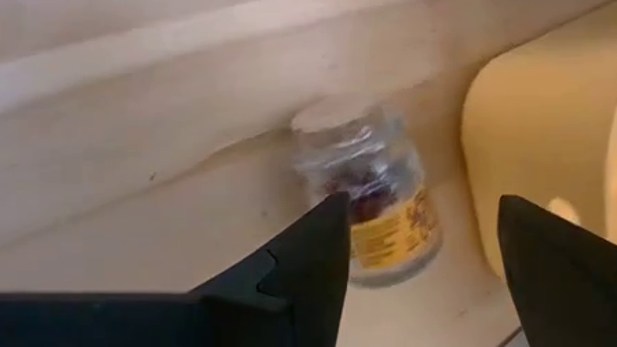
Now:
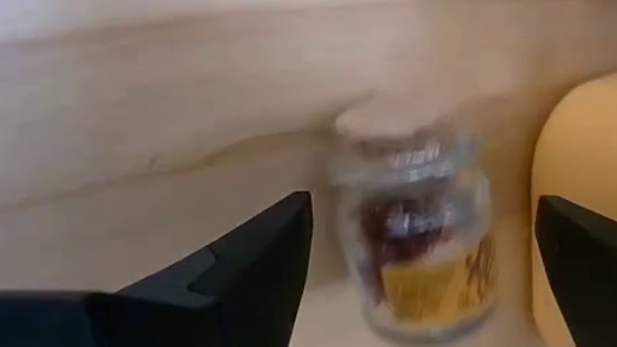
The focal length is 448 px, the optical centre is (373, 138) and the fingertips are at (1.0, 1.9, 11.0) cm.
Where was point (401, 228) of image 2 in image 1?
[354, 194]
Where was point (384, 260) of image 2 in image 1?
[346, 221]
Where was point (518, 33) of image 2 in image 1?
[431, 29]
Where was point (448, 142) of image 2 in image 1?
[378, 124]
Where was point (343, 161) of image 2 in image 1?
[302, 152]
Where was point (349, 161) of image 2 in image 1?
[306, 151]
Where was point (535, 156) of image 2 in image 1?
[462, 121]
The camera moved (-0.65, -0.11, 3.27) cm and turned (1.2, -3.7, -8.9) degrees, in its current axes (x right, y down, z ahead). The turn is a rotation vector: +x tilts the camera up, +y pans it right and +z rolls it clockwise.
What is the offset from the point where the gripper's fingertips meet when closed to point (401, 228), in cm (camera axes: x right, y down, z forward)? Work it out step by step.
Same point in image 1: (354, 194)
Lens distortion: small
With the camera's turn undone = (354, 194) rotated by (-1.2, 3.7, 8.9) degrees = (374, 202)
Parallax in x = 374 - 401 = -27 px
Pixels from centre = 374 - 373 = 1 px
Depth = (focal length × move right - pixels from centre × move ahead) / parallax = (448 × (-0.65) - 1 × 3.27) / (-27) = (-291.2 - 3.27) / (-27) = -294.47 / (-27) = 10.9 cm
Right of the camera = (x - centre x) × depth / focal length = (401 - 373) × 10.9 / 448 = 0.7 cm
Down from the camera = (y - centre y) × depth / focal length = (228 - 138) × 10.9 / 448 = 2.2 cm
Offset = (right, down, depth) - fingertips = (0.7, 2.2, 10.9) - (1.0, 1.9, 11.0) = (-0.3, 0.3, -0.1) cm
Is that point where the fingertips would close? yes
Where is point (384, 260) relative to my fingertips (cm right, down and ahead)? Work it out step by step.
Same point in image 1: (346, 221)
Lens distortion: small
With the camera's turn undone = (346, 221) rotated by (-1.2, 3.7, 8.9) degrees = (362, 228)
Parallax in y = 228 - 260 = -32 px
Pixels from centre = 228 - 138 = 90 px
Depth = (focal length × move down - pixels from centre × move ahead) / parallax = (448 × (-0.11) - 90 × 3.27) / (-32) = (-49.28 - 294.3) / (-32) = -343.58 / (-32) = 10.7 cm
Right of the camera = (x - centre x) × depth / focal length = (384 - 373) × 10.7 / 448 = 0.3 cm
Down from the camera = (y - centre y) × depth / focal length = (260 - 138) × 10.7 / 448 = 2.9 cm
Offset = (right, down, depth) - fingertips = (0.3, 2.9, 10.7) - (1.0, 1.9, 11.0) = (-0.7, 1.0, -0.3) cm
Is that point where the fingertips would close? yes
